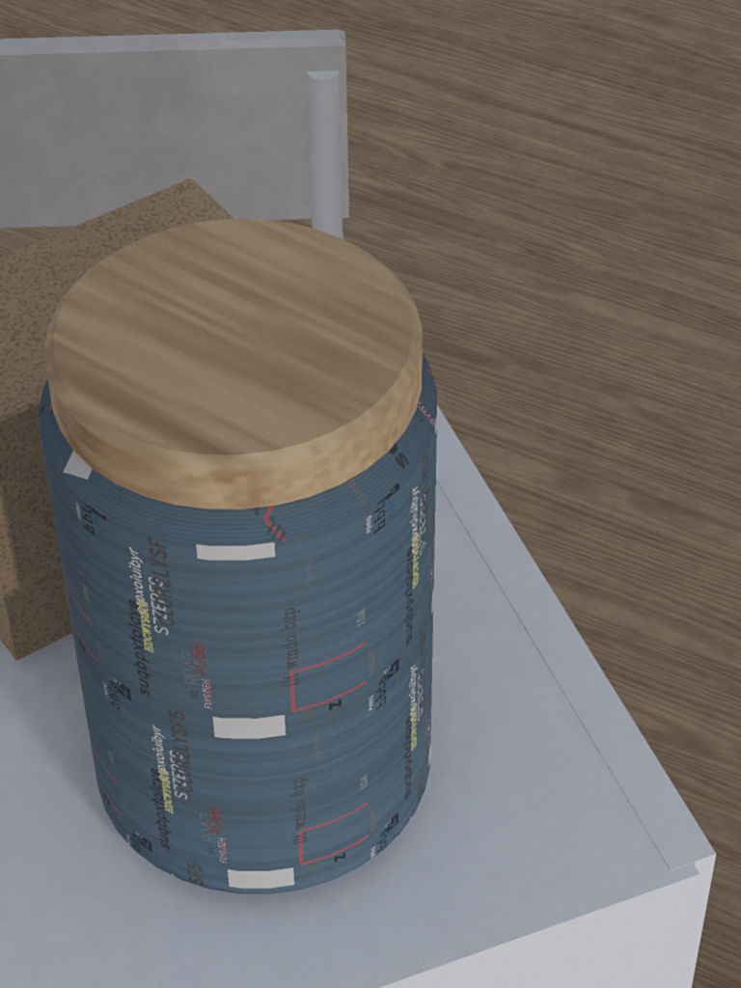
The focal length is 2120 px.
For the log: distance between the spot at (490,840) and the jar near (247,547) (centimeters)? A rough figure will do. Number only.

14

Say the depth of the jar near (247,547). Give it in centimeters. A rough figure will do. Number only.

42

How much is the distance from the spot at (386,381) to the spot at (107,319) (centimeters)? A rough figure will do. Number only.

6

Which one's nearer, the spot at (456,791) or the spot at (335,431)?

spot at (335,431)

For this image, determine the depth of the spot at (107,319). Give it in centimeters. A rough figure will do. Number only.

44

camera to the spot at (386,381) distance pls
Give it in centimeters. A rough figure will do. Number only.

42

Can you tell how far the spot at (370,240) is from the camera (centimeters)? A rough figure will do. Number only.

297

